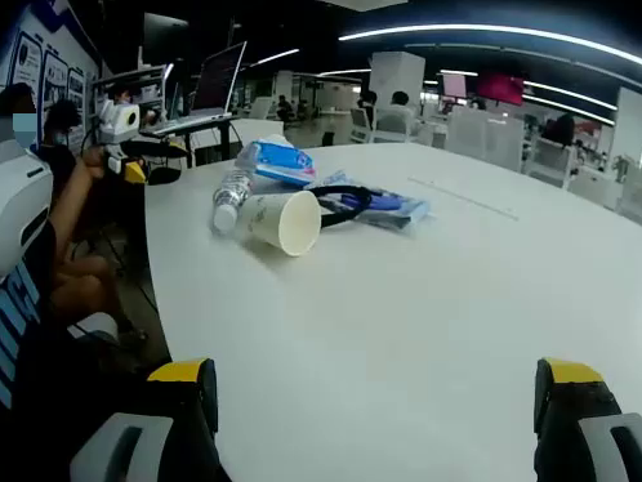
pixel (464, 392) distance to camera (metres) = 0.16
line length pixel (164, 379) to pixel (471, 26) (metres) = 4.75
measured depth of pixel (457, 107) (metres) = 1.32
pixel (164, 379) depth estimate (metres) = 0.08
